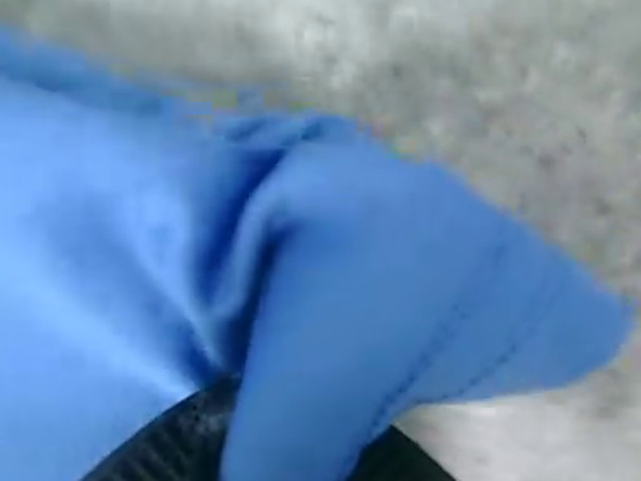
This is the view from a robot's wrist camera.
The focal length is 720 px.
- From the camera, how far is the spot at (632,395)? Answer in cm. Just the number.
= 12.4
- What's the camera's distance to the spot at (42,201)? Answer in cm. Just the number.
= 11.5
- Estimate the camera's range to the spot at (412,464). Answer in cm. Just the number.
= 10.7
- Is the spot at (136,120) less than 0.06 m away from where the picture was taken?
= no
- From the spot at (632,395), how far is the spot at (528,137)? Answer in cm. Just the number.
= 5.1
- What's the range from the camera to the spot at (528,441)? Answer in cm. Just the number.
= 12.8
